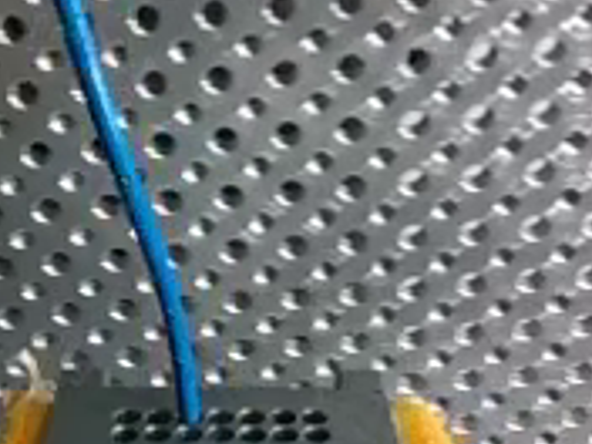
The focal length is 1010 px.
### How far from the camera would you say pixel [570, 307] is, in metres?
0.36

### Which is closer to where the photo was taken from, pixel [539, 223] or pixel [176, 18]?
pixel [176, 18]

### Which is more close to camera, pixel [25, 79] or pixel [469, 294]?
pixel [25, 79]

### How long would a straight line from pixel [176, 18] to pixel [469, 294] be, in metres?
0.14

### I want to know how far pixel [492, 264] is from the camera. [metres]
0.35

